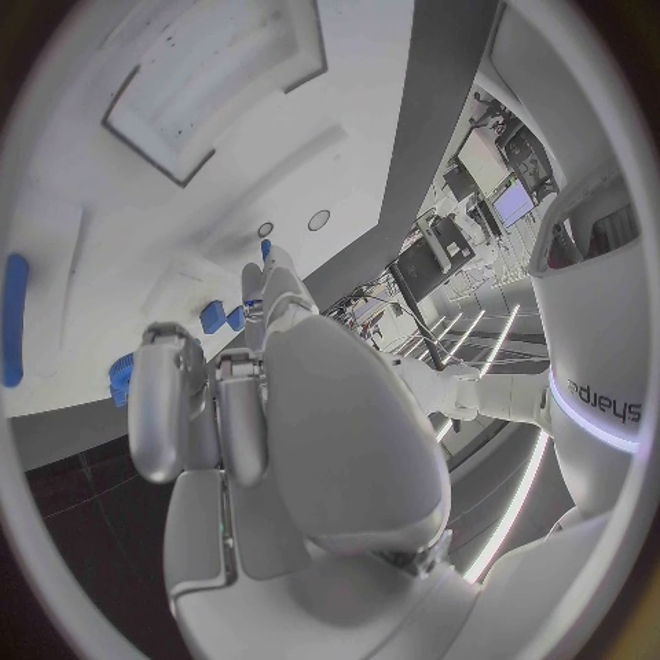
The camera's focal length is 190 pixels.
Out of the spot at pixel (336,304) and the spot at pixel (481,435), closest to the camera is the spot at pixel (336,304).
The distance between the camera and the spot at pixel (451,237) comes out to 113.6 cm.
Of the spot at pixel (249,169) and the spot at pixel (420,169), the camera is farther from the spot at pixel (420,169).
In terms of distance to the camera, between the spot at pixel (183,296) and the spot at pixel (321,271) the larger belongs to the spot at pixel (321,271).
